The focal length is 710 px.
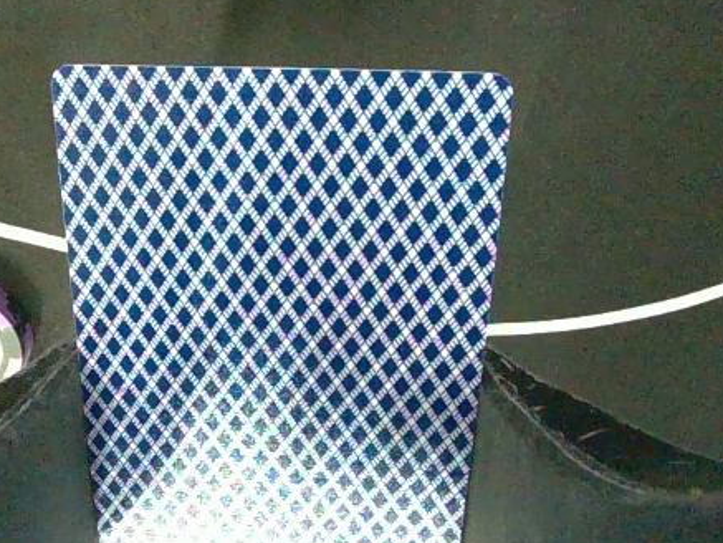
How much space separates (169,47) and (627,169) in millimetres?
120

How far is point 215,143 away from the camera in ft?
0.322

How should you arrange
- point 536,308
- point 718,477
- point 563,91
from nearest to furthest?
point 718,477 < point 563,91 < point 536,308

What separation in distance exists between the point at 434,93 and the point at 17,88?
0.120m

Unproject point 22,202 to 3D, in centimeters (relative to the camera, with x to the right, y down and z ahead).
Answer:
(-9.1, -1.9, 18.2)

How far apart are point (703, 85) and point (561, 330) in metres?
0.075

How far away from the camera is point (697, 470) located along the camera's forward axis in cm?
7.6

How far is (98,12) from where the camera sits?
16.0 cm

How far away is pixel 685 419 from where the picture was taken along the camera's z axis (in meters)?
0.235

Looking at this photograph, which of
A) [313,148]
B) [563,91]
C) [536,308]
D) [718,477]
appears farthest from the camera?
[536,308]

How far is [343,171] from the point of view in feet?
0.327

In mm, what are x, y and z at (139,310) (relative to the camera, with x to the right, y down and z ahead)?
(-34, 6, 105)

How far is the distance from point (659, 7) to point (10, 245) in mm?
176

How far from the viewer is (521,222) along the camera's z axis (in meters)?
0.197

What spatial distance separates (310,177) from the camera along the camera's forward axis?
0.327 feet

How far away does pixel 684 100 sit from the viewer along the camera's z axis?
18.4cm

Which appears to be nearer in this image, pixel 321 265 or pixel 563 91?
pixel 321 265

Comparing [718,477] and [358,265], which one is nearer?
[718,477]

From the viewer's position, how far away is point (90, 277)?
10.4 cm

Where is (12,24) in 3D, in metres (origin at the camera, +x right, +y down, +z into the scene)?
(-0.084, -0.059, 0.159)

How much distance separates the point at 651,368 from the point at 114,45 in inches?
6.97

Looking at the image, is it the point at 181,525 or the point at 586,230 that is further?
the point at 586,230
